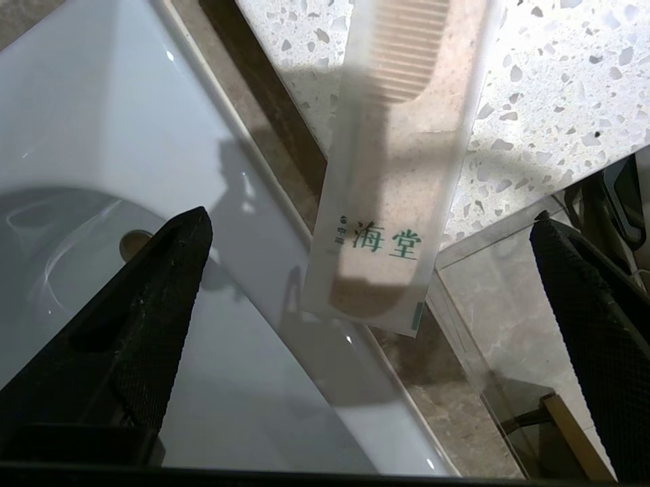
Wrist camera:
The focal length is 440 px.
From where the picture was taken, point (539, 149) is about 5 inches away.
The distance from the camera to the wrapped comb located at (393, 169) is 5 inches.
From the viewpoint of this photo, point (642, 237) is 30 inches away.
